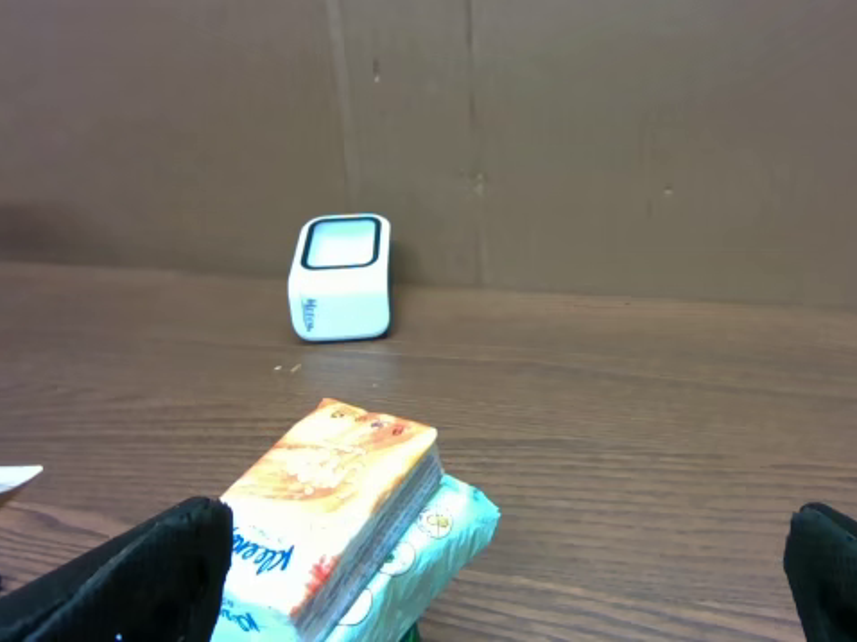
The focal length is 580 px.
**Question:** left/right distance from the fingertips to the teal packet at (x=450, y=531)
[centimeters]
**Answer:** Close to 2.1 cm to the left.

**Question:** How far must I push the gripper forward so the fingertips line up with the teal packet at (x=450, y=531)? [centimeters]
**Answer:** Approximately 7.7 cm.

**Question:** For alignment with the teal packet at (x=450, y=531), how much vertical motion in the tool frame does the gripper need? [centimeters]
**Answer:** Should be 7.6 cm down.

